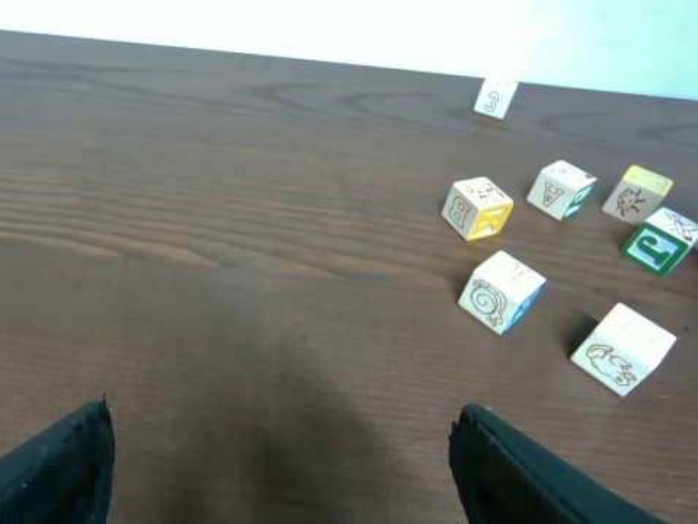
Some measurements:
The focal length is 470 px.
Test item: indicate whether the green-edged block @ [653, 248] is located left or right of the gripper. right
remaining TCP advance to the green-edged block @ [653, 248] (centimeters)? Number only. 21.6
